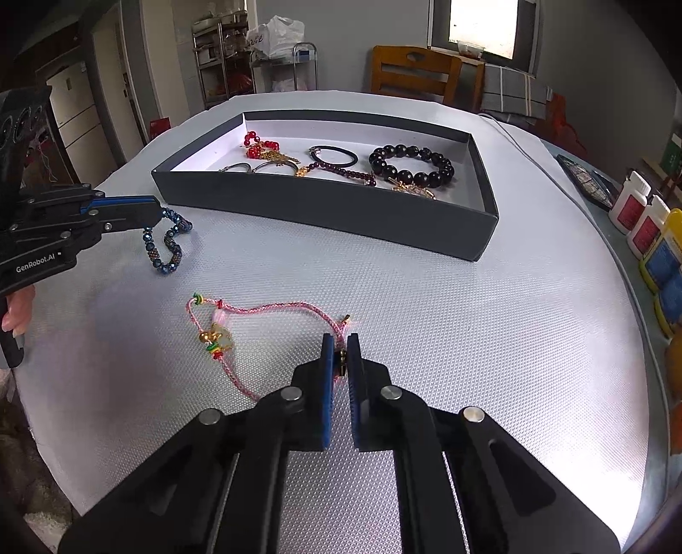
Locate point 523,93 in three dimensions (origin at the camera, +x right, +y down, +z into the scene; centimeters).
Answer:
(75.6, -76.0, 65.2)

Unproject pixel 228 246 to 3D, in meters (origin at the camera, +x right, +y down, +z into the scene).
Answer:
(-0.080, -0.025, 0.179)

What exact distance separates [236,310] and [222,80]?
269.4 centimetres

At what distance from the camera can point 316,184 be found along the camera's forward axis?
15.8cm

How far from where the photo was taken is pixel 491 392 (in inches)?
4.34

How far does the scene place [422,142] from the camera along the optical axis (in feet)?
0.847

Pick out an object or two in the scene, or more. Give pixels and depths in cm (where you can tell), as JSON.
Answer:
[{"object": "dark grey box", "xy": [324, 205], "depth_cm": 17.0}, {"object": "cable", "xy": [533, 158]}, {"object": "metal rack", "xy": [256, 60]}, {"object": "blue beaded bracelet", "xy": [169, 245]}, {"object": "pink cord bracelet", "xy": [256, 315]}]

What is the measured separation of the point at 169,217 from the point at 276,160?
0.435ft

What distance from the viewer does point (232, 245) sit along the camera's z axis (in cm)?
17.9

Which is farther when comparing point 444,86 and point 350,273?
point 444,86

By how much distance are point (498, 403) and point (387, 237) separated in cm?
12.6

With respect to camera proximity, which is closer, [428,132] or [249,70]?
[428,132]

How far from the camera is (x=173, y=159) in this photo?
0.698 ft

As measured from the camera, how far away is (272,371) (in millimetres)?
122

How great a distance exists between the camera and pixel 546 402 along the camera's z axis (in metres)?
0.101

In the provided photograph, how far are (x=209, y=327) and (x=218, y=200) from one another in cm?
11.4

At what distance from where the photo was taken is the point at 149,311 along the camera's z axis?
0.143 meters

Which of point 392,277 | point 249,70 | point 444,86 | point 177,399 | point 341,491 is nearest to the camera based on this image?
point 341,491
